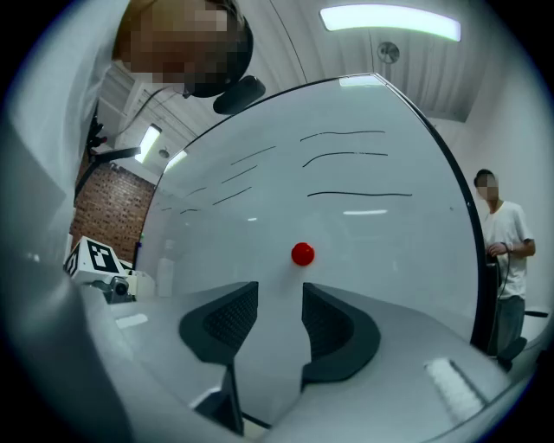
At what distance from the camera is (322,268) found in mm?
138

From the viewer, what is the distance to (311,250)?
139 millimetres

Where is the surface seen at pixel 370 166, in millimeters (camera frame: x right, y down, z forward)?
(127, -72, 151)

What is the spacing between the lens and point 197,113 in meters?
1.416

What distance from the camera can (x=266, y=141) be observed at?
26.6cm

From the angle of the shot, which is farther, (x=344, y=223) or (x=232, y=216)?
(x=232, y=216)

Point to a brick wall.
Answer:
[109, 208]

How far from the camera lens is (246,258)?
0.605ft

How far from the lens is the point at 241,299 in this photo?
7.3 cm

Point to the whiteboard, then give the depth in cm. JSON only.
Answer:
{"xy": [389, 243], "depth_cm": 11.5}

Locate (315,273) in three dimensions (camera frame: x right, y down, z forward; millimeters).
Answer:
(42, 62, 139)

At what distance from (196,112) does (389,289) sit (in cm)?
243.5

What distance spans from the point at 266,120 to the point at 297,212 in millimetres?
296

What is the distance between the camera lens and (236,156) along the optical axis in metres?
0.295

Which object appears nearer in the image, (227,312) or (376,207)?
(227,312)

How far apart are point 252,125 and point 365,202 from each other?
1.181ft

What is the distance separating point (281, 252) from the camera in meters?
0.165

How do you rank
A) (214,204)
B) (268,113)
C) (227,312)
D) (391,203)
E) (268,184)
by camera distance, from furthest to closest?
(268,113), (214,204), (268,184), (391,203), (227,312)

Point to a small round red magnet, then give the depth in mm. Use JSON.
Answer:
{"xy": [302, 254], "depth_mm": 139}

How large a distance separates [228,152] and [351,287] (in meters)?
0.386
